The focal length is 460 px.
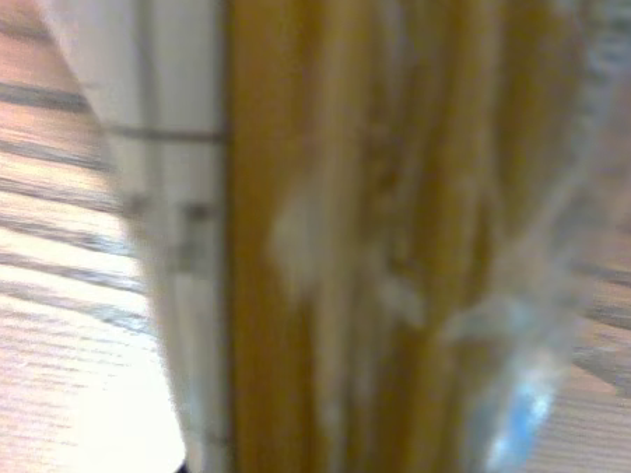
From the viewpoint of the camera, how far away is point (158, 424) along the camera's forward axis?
12.8 centimetres

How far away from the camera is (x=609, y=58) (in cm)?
8.3

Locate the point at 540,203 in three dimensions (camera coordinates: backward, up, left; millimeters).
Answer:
(-95, 7, -47)

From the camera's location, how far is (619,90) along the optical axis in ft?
0.28

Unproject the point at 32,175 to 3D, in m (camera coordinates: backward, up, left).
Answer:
(-0.095, 0.013, 0.060)

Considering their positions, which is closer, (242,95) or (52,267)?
(242,95)

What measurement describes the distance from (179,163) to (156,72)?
0.02 m

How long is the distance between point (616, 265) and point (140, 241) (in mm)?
110

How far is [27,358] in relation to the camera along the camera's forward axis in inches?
4.59

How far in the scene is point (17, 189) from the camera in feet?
0.32

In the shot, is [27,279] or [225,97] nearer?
[225,97]

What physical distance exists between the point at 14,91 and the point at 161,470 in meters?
0.11

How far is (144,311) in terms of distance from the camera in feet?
0.36

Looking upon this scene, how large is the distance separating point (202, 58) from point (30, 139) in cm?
4.3

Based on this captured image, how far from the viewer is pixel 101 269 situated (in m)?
0.10

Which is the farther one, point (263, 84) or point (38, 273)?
point (38, 273)

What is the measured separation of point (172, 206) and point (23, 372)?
71 millimetres

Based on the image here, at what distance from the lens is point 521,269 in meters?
0.10

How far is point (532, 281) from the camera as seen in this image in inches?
4.15

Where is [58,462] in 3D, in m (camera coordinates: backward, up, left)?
(-0.135, -0.069, 0.079)

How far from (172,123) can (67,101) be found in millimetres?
23
